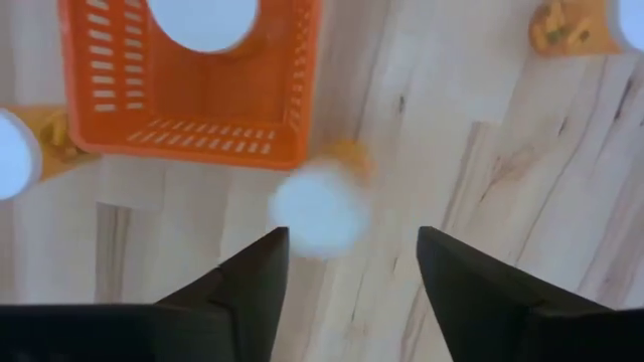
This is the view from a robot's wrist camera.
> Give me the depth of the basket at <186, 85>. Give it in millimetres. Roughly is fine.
205 millimetres.
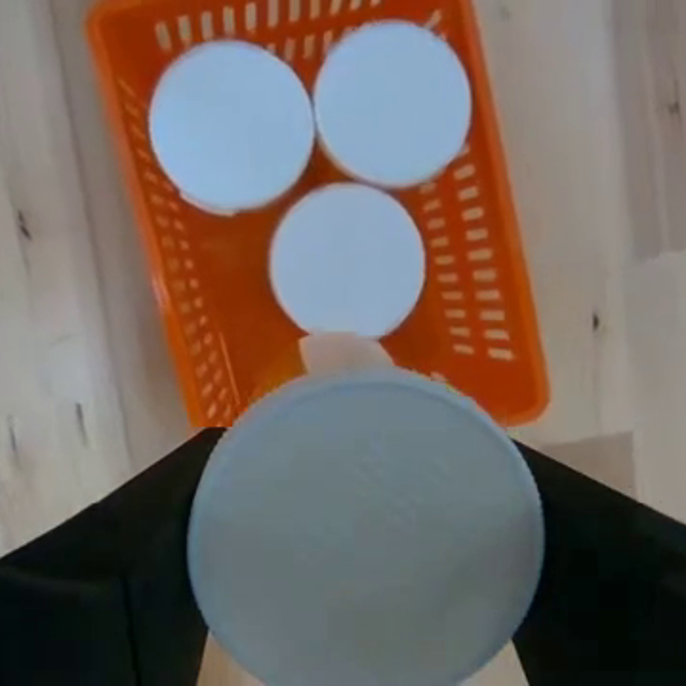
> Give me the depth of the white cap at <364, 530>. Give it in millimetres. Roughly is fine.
76 millimetres.
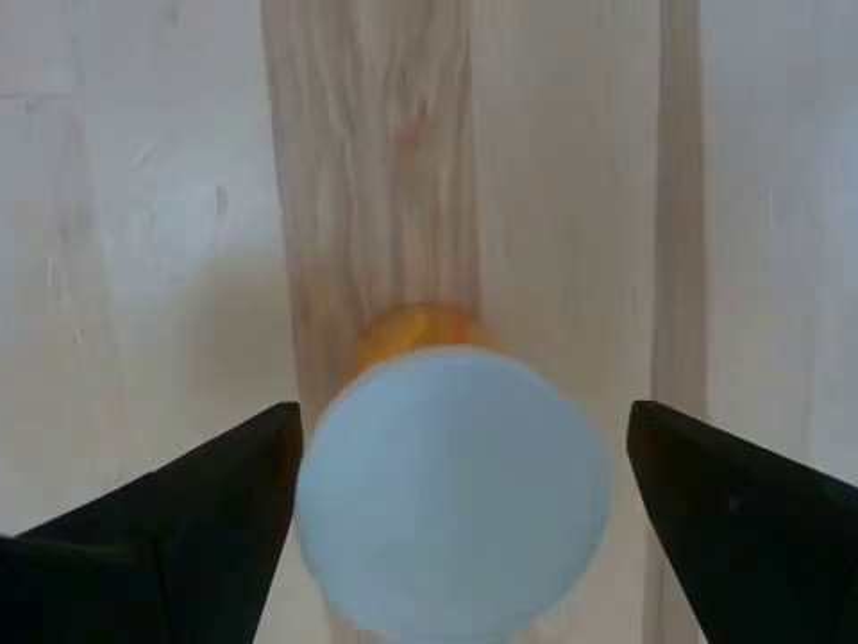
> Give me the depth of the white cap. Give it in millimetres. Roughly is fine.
82 millimetres.
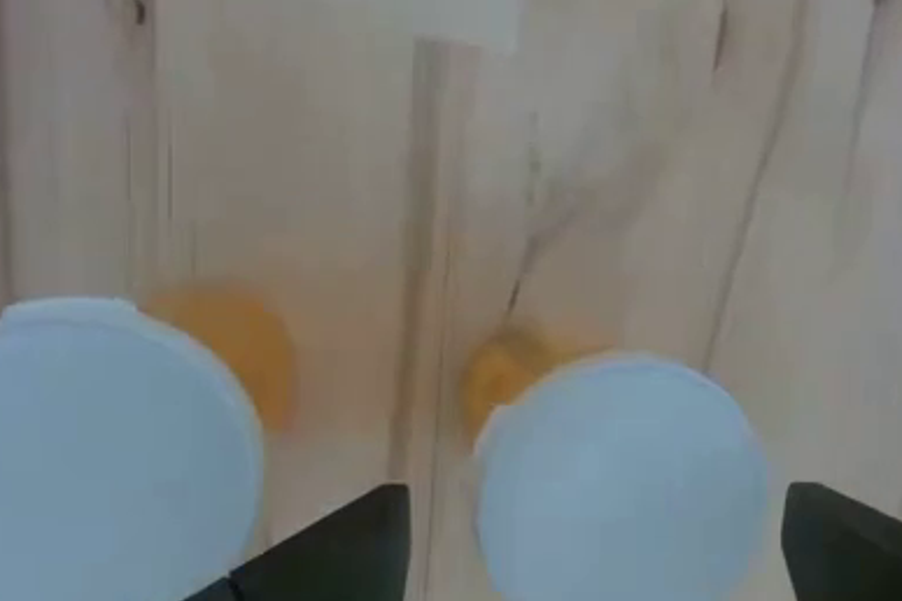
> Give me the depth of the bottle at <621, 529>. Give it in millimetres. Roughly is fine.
109 millimetres.
